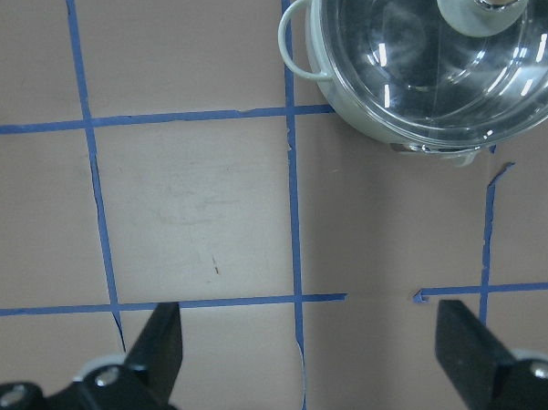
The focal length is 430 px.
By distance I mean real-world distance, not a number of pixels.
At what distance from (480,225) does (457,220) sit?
3.0 cm

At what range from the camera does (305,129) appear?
499 mm

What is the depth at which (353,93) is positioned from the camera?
35.4cm

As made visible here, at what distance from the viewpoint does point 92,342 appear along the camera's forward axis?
0.561 meters

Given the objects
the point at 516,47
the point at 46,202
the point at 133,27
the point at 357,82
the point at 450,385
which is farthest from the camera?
the point at 450,385

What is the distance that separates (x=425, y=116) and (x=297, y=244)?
0.209 metres

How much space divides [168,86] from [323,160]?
0.652 ft

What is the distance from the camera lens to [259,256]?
53.3 cm

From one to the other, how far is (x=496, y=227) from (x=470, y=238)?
3.4 cm

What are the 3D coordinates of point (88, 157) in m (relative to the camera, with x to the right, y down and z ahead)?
(-0.220, -0.057, 0.509)

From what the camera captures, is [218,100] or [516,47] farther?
[218,100]

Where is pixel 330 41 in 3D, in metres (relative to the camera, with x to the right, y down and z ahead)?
(0.047, -0.135, 0.352)

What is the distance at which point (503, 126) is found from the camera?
37.2cm

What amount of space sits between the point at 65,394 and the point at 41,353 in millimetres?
552

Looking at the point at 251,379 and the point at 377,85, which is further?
the point at 251,379

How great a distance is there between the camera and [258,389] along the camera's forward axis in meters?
0.573

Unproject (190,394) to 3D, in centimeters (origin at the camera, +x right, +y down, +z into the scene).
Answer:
(-11.4, 25.7, 57.6)

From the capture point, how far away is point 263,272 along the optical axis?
0.537 metres

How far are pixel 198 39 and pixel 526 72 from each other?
0.334 meters

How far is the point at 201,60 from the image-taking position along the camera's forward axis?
484 mm

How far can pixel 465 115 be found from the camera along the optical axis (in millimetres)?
410

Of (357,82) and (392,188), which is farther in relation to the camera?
(392,188)

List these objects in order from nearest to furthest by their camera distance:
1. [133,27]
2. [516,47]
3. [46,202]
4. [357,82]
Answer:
[357,82] → [516,47] → [133,27] → [46,202]
